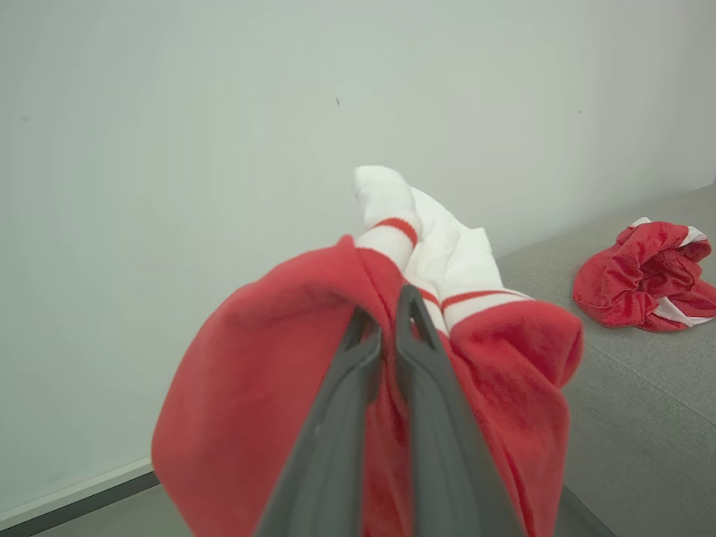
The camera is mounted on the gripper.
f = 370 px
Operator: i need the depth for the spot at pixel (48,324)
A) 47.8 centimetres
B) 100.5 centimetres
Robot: A)
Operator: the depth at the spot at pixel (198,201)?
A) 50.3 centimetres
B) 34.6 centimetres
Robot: A)
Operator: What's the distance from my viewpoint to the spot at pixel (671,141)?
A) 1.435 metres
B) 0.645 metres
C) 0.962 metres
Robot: C)
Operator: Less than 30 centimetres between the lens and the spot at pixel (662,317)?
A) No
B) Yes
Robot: A)
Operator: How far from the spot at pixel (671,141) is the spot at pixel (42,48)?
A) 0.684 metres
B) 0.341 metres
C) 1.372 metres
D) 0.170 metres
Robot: C)
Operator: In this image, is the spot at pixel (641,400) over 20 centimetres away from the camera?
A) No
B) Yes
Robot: B)
